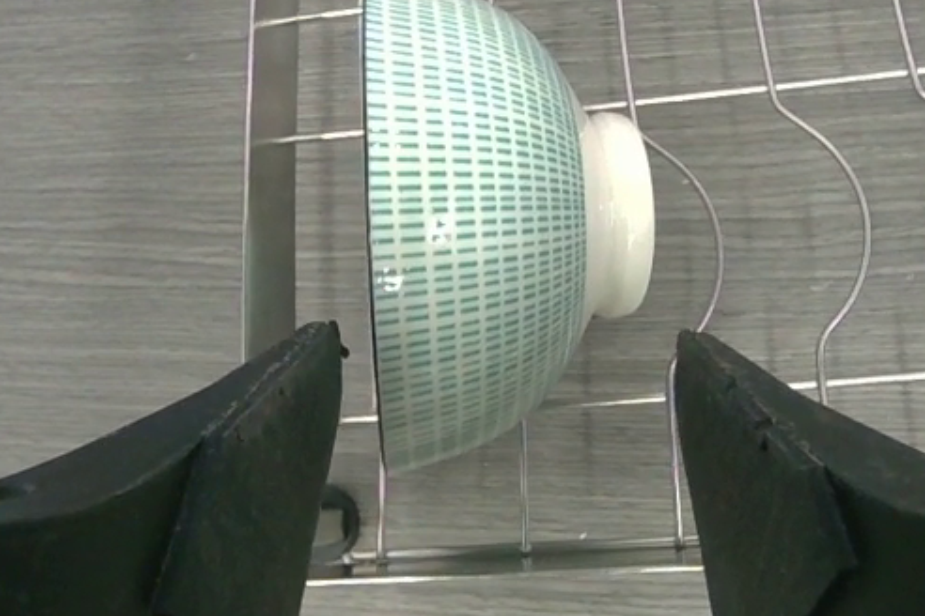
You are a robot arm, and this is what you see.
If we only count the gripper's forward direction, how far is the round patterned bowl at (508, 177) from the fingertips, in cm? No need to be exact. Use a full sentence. The fingertips would come level with the round patterned bowl at (508, 177) after a forward move of 2 centimetres.
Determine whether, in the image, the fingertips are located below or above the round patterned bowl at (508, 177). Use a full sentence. In the image, the fingertips are below the round patterned bowl at (508, 177).
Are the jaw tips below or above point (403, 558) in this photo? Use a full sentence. In the photo, the jaw tips are above point (403, 558).
